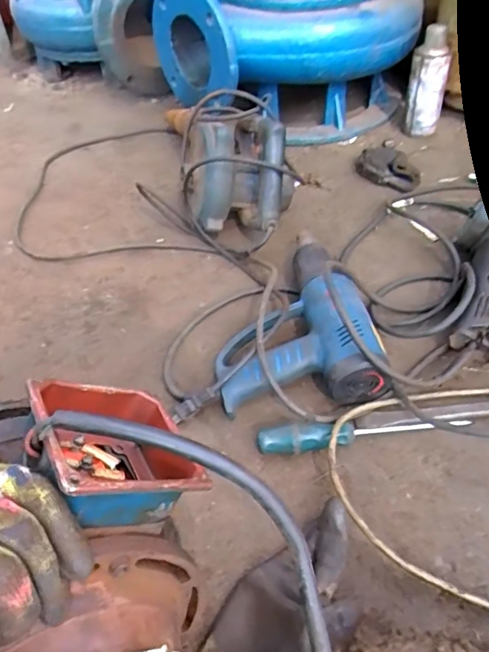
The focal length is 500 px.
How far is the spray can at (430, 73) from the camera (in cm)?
89.4
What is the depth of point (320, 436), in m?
0.504
